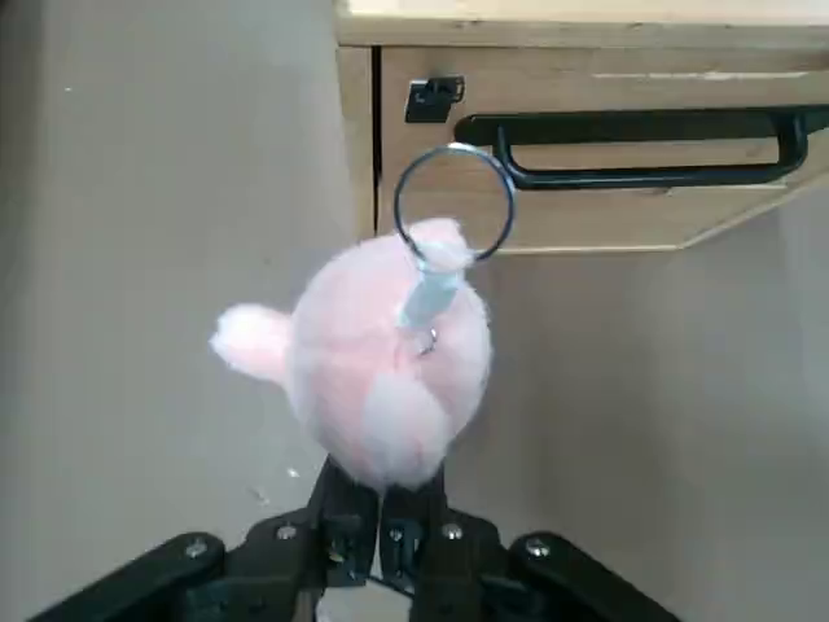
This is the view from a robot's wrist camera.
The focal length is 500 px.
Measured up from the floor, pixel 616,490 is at 0.000 m.
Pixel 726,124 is 0.252 m above the floor.
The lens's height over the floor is 0.486 m.
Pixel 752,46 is 0.308 m above the floor.
